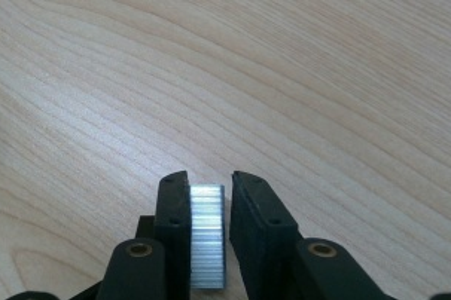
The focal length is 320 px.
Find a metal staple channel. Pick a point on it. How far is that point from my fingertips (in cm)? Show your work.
Where the fingertips would meet: at (208, 196), depth: about 11.2 cm
Metal staple channel: at (206, 193), depth: about 9.6 cm
Ahead = object depth - fingertip depth = 9.6 - 11.2 = -1.6 cm
Right of the fingertips: about -0.2 cm
Down from the fingertips: about -0.2 cm
Total distance = sqrt(ahead^2 + right^2 + down^2) = sqrt((-1.6)^2 + (-0.2)^2 + (-0.2)^2) = 1.6 cm
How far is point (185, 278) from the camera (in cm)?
7.8
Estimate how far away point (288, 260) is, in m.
0.074
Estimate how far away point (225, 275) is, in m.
0.097
